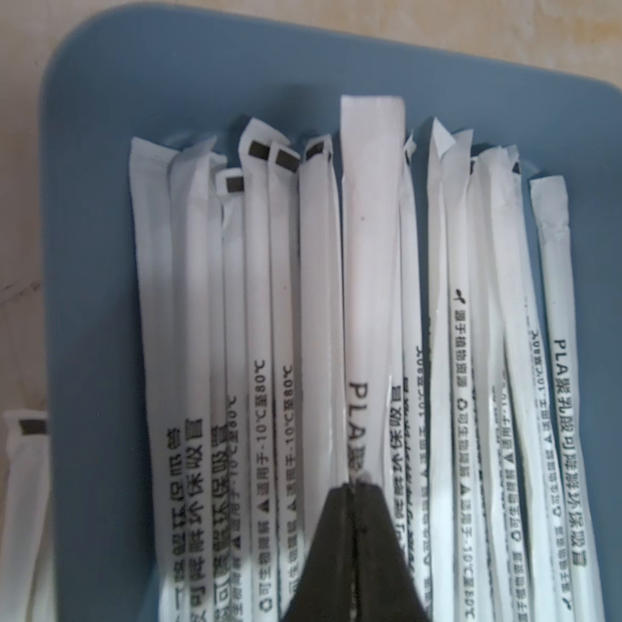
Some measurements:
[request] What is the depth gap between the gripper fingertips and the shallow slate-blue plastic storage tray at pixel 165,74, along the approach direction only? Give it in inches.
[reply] 1.9
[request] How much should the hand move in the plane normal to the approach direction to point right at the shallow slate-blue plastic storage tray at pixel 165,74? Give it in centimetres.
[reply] 5.0 left; 9.8 up
